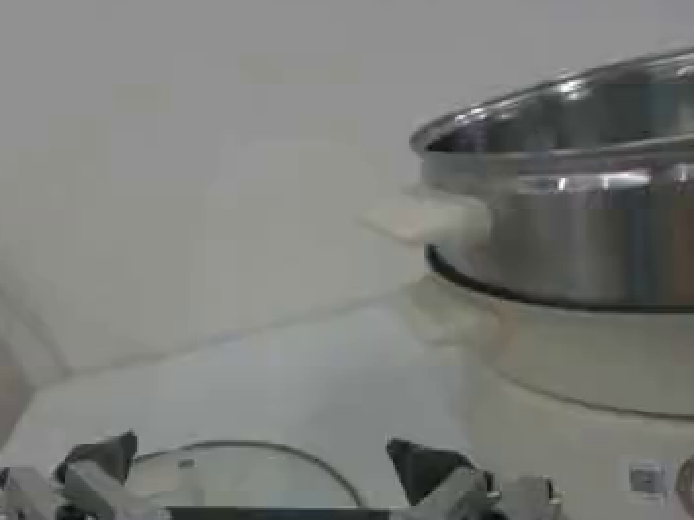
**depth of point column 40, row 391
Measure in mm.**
720 mm.

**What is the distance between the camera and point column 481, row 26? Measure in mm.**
710 mm.

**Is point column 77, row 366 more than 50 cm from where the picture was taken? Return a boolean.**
True

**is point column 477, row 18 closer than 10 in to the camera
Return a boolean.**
False

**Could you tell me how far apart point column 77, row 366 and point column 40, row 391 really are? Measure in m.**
0.054 m.

